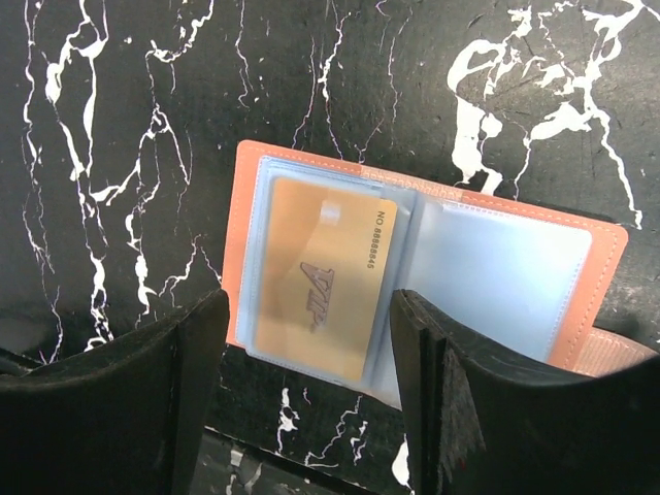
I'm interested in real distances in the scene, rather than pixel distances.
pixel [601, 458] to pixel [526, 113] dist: 0.135 metres
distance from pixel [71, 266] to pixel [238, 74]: 0.161 metres
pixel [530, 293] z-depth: 0.155 metres
